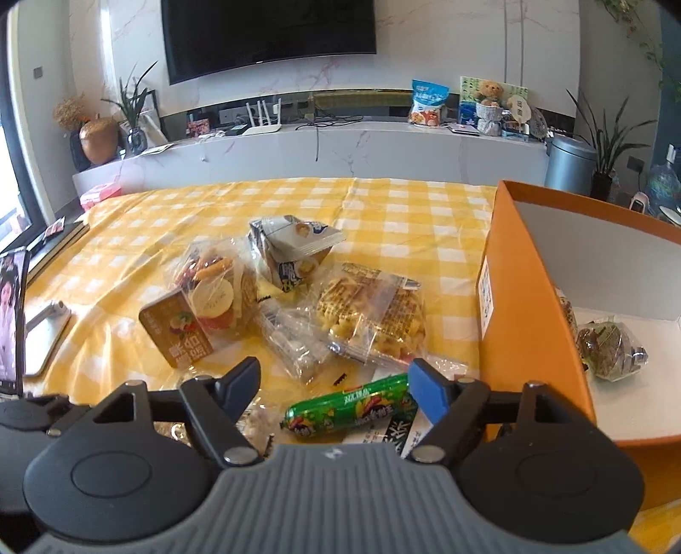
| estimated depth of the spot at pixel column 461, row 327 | 257 mm |
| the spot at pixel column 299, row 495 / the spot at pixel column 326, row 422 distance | 139 mm |
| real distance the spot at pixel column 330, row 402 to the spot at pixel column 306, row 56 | 1684 mm |
